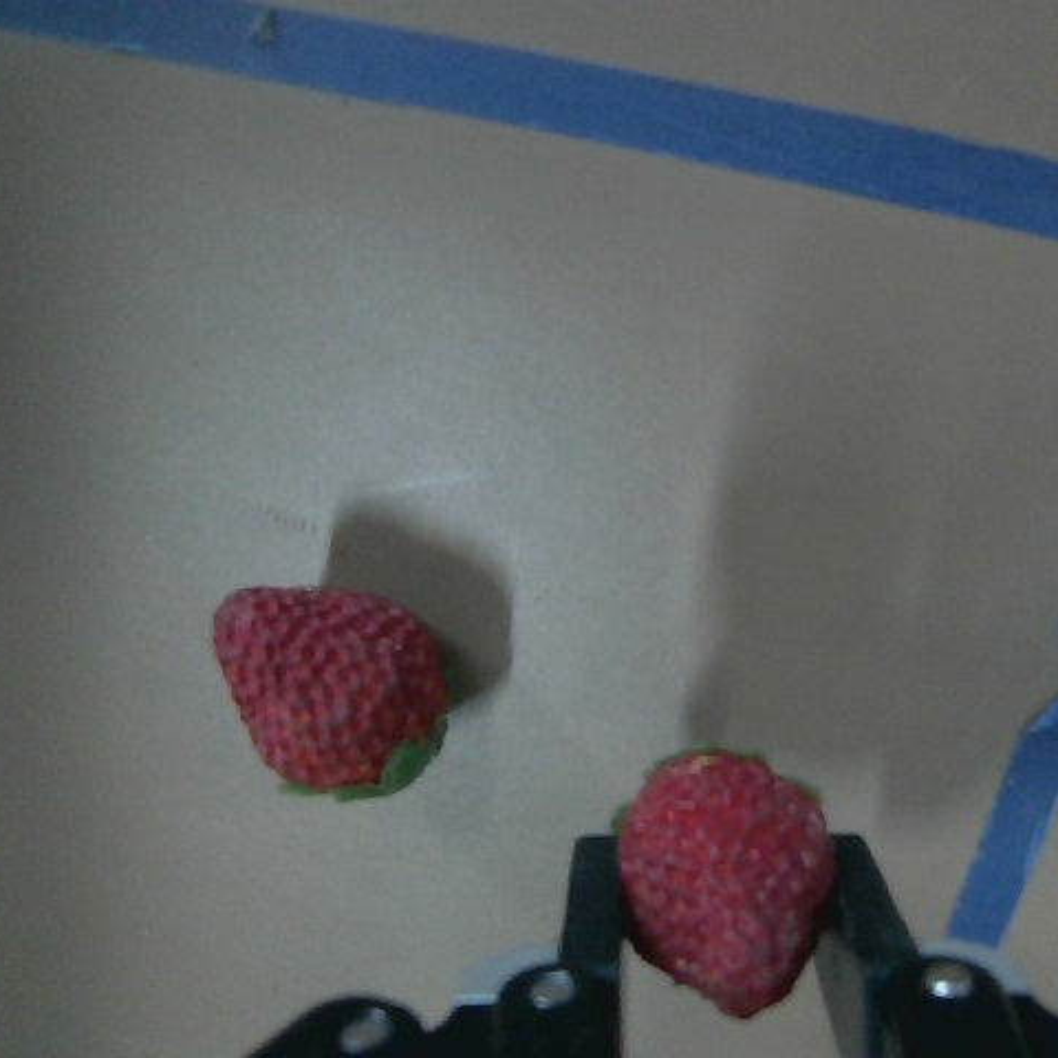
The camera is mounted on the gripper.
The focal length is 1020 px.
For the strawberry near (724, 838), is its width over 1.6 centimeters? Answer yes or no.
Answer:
yes
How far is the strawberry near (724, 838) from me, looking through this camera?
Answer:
0.137 meters
